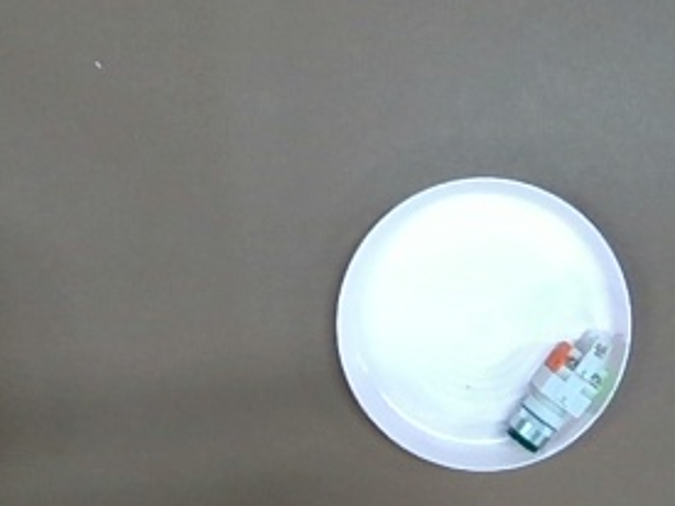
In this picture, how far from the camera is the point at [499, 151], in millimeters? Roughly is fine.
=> 608
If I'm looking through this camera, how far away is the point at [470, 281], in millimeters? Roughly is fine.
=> 608
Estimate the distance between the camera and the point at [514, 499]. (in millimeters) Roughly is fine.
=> 611
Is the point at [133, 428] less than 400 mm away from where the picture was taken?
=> no
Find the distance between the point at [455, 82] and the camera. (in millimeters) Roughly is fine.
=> 608
